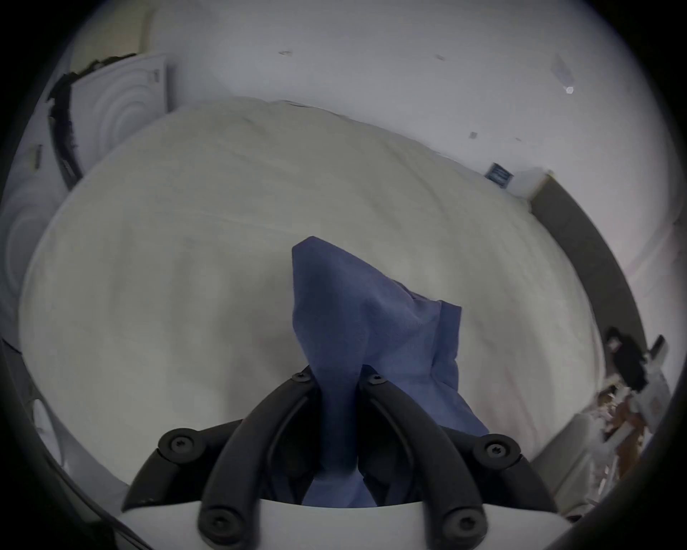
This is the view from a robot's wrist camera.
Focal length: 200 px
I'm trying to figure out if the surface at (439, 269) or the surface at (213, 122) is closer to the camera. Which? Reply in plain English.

Looking at the surface at (439, 269) and the surface at (213, 122), the camera sits closer to the surface at (439, 269).

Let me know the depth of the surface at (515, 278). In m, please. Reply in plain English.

The estimated depth of the surface at (515, 278) from the camera is 0.38 metres.

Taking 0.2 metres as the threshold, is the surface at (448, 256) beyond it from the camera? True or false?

True

